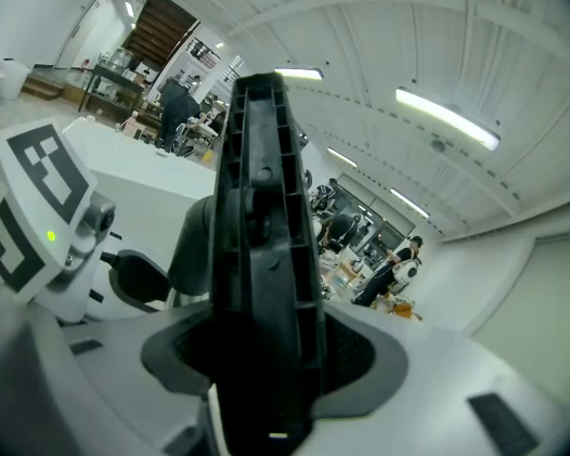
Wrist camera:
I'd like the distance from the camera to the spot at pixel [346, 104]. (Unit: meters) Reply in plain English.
About 2.65 m.
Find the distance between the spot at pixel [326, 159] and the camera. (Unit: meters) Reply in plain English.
4.82 m from the camera.
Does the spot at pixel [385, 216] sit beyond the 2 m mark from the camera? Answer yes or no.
Yes
